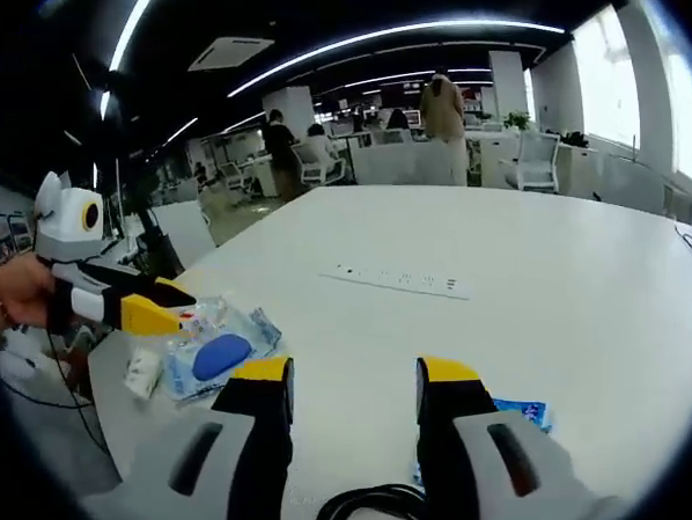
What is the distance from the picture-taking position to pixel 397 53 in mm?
3966

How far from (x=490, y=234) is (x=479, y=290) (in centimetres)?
21.1

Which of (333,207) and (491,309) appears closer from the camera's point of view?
(491,309)

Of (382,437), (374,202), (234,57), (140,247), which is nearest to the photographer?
(382,437)

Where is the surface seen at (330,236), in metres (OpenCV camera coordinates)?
(-0.041, -0.062, 0.649)

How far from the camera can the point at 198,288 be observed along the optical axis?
1.785 feet

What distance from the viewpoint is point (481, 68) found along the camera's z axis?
353.5 cm

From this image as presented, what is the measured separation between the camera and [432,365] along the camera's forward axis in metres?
0.09

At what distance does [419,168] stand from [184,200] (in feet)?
8.61

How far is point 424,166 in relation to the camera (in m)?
0.98

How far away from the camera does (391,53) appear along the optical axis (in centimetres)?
400.4

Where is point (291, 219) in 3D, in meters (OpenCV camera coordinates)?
(-0.193, -0.141, 0.836)

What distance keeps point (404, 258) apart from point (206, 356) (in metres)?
0.42

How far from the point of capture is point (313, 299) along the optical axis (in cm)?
43.9

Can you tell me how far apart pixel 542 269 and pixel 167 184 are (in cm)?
593.8

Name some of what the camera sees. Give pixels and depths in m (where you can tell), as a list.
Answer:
- blue-and-pink packet (520, 414)
- power strip (404, 279): 0.439 m
- white-and-blue packet (182, 374): 0.295 m
- bottle (145, 371)

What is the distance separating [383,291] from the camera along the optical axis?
0.42 meters

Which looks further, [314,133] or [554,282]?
[314,133]
